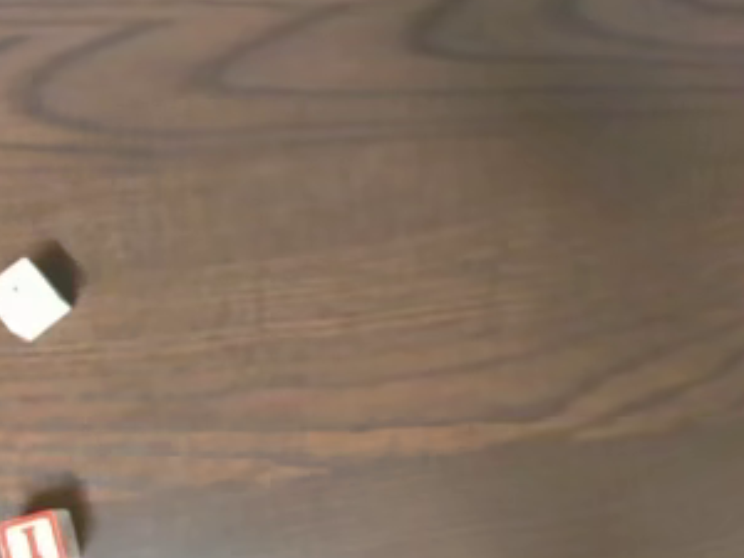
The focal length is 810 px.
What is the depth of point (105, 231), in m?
0.47
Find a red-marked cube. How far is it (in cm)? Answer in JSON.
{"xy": [38, 544], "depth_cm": 41.6}
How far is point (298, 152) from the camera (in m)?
0.48
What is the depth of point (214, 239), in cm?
47.4
